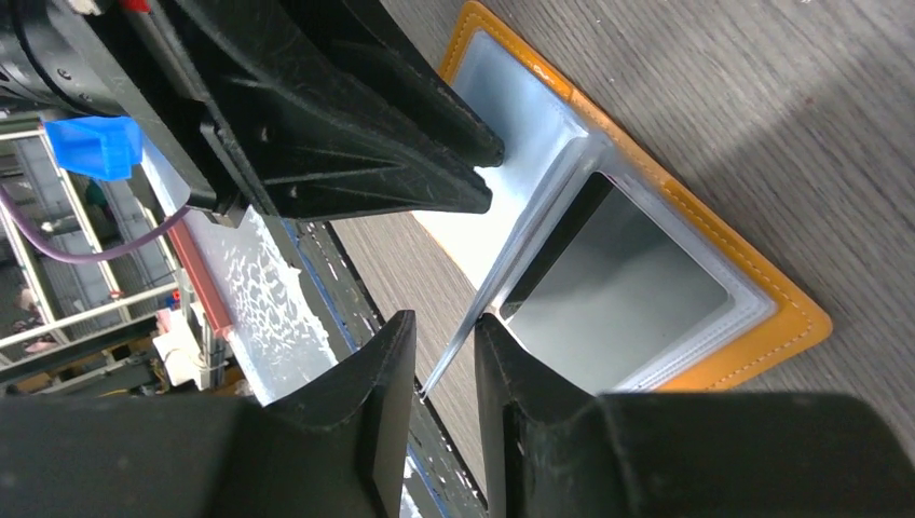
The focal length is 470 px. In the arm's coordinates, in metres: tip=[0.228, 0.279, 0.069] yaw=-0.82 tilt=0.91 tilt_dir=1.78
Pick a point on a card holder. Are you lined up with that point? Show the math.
Card holder: at (599, 254)
Going straight down, the gripper lands at: (555, 265)
Error right in the image ≈ 0.019 m
Error up in the image ≈ 0.011 m
Image right, in the arm's axes = (cos(yaw), sin(yaw)) = (cos(-0.82), sin(-0.82)) = (0.682, -0.731)
Image up, in the arm's axes = (-sin(yaw), cos(yaw)) = (0.731, 0.682)
Move = error right * image right + error up * image up = 0.019 * (0.682, -0.731) + 0.011 * (0.731, 0.682) = (0.021, -0.006) m
Target = tip + move = (0.228, 0.279) + (0.021, -0.006) = (0.249, 0.273) m
Distance to move = sqrt(0.021^2 + (-0.006)^2) = 0.022 m
Lined up (within 0.02 m)? 0.022 >= 0.02, so no
